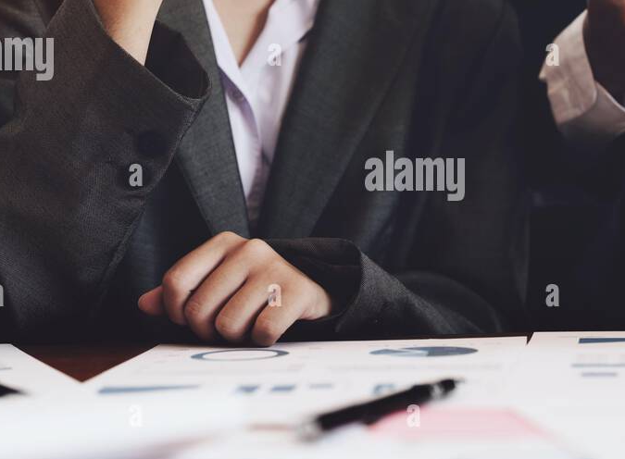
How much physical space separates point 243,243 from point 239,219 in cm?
17

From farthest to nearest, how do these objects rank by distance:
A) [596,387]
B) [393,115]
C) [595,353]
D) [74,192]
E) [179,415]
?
[393,115] > [74,192] > [595,353] > [596,387] > [179,415]

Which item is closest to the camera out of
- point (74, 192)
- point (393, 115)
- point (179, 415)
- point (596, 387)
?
point (179, 415)

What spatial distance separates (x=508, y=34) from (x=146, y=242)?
0.44 metres

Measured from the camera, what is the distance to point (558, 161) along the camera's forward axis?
115cm

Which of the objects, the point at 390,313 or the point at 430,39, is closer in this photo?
the point at 390,313

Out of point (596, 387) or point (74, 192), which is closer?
point (596, 387)

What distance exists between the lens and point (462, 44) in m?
1.13

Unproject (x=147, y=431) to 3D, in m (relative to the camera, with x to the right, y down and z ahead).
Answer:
(-0.07, 0.09, 0.48)

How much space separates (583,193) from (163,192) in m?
0.45

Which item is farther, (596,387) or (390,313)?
(390,313)

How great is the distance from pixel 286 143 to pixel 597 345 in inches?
16.2

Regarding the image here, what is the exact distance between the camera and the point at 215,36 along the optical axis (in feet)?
3.74

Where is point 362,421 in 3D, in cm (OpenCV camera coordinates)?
(2, 9, 52)

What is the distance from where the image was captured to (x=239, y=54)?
1161mm

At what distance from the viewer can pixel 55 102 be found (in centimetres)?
85

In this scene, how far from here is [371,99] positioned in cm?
108

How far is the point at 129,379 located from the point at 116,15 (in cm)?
32

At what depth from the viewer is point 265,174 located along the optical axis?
1125 millimetres

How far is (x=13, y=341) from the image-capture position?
919mm

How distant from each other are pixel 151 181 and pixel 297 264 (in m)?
0.13

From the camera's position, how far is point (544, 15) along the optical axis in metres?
1.30

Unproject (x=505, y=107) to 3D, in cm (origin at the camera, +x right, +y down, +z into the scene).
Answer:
(20, -13, 112)
